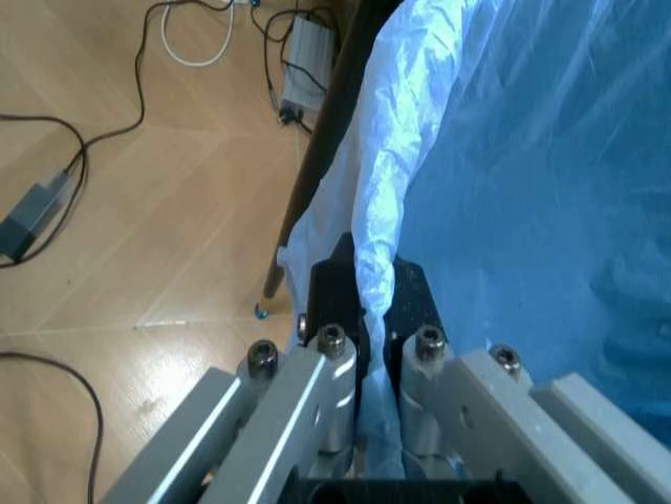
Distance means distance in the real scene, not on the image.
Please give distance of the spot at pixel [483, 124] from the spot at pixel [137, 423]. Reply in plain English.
Around 79.7 centimetres, point to point.
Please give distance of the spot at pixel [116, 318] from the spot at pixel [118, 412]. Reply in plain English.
Around 15.2 centimetres, point to point.
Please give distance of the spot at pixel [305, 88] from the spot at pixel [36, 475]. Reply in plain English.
Around 92.5 centimetres, point to point.
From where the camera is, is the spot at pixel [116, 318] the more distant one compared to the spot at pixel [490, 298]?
yes
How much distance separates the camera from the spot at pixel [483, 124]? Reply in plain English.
Depth: 19.4 centimetres.
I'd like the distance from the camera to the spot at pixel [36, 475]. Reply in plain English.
Roughly 64.5 centimetres.
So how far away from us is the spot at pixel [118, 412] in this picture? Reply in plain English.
The spot at pixel [118, 412] sits about 71.0 centimetres away.
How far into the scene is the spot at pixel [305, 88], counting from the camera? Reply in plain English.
The camera is 102.4 centimetres from the spot at pixel [305, 88].
